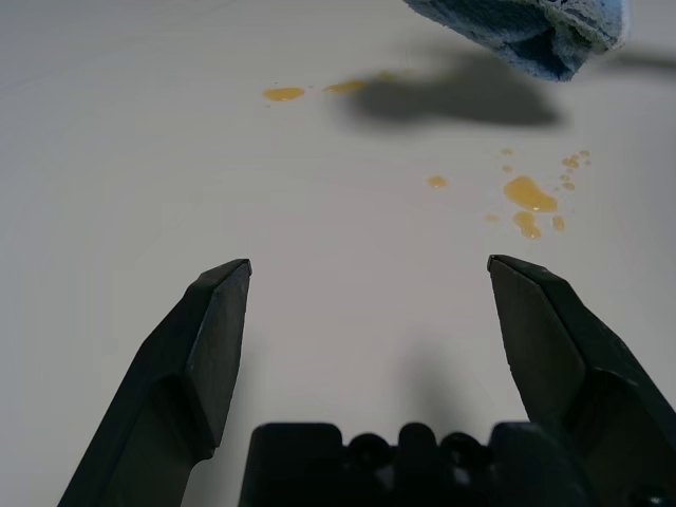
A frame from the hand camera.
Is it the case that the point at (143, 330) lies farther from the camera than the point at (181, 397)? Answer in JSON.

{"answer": true}

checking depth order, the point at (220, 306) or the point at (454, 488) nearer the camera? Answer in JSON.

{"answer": "point at (454, 488)"}

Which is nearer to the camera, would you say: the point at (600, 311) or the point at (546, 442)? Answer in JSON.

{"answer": "point at (546, 442)"}

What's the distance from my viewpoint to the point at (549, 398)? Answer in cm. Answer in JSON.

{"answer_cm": 8.8}

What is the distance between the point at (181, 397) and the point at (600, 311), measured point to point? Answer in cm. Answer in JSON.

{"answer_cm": 18.6}

